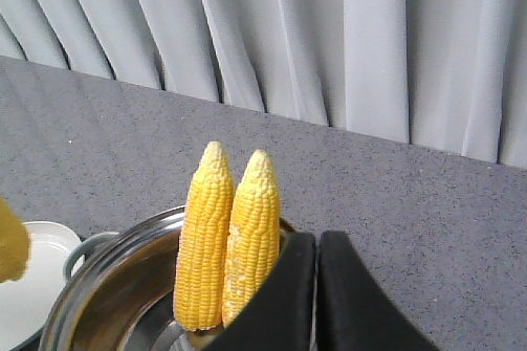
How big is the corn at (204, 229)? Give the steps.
Actual size ≈ 17.8 cm
Edge pixels: (195, 329), (213, 142)
Size in the image = √((213 − 195)² + (329 − 142)²) = 188 px
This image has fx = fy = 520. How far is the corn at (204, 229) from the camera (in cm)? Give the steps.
Distance from the camera = focal length × actual size / size in the image = 520 × 17.8 / 188 = 49.2 cm
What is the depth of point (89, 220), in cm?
72.4
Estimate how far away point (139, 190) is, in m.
0.763
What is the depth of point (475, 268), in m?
0.597
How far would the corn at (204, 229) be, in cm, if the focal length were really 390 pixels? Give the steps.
Distance from the camera = focal length × actual size / size in the image = 390 × 17.8 / 188 = 36.9 cm
